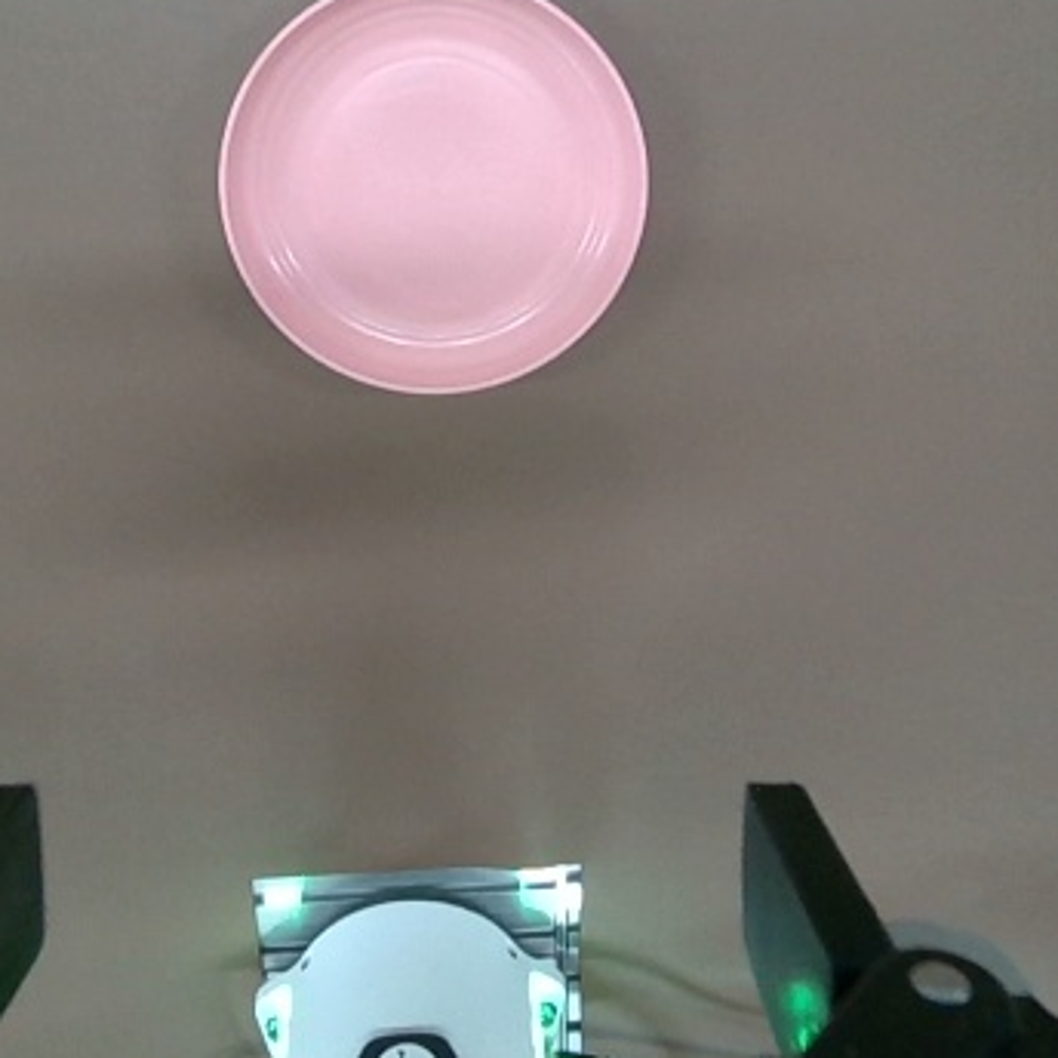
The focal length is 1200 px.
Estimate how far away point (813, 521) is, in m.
0.639
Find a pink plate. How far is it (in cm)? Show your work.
Location: (432, 146)
Opposite edges: (219, 181), (644, 181)
Size in pixels = 644 - 219 = 425 px
Real size ≈ 19.8 cm
Distance = focal length · real size / size in pixels = 1200 · 19.8 / 425 = 55.9 cm
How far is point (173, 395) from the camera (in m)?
0.602
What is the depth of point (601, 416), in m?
0.616
